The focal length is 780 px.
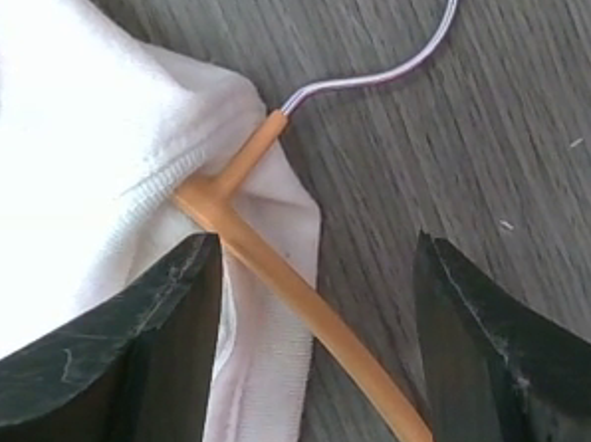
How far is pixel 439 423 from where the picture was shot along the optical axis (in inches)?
4.64

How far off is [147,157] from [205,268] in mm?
27

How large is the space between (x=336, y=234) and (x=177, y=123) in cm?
5.4

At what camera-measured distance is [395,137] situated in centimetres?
17.7

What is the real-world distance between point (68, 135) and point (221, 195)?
31mm

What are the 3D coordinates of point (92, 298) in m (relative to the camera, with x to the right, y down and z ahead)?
(-0.039, 0.015, 0.155)

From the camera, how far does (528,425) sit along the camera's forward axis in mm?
67

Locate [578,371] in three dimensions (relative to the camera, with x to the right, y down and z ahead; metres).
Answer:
(0.030, 0.016, 0.082)

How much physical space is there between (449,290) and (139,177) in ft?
0.21

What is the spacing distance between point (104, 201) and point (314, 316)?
2.03 inches

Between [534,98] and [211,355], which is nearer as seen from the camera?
[211,355]

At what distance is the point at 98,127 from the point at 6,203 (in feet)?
0.08

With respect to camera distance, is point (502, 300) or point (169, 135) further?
point (169, 135)

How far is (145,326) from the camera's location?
3.92 inches

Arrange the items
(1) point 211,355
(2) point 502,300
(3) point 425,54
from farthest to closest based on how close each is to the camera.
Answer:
1. (3) point 425,54
2. (1) point 211,355
3. (2) point 502,300

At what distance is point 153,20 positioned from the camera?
0.18 m

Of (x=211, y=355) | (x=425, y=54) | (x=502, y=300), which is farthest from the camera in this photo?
(x=425, y=54)

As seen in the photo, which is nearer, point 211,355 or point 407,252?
point 211,355

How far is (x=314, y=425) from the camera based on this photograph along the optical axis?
190 millimetres

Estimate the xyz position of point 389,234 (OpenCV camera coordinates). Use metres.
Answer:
(0.022, 0.003, 0.181)

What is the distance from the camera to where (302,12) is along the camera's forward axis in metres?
0.17

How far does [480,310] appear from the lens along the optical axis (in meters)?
0.10

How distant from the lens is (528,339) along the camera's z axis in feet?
0.30
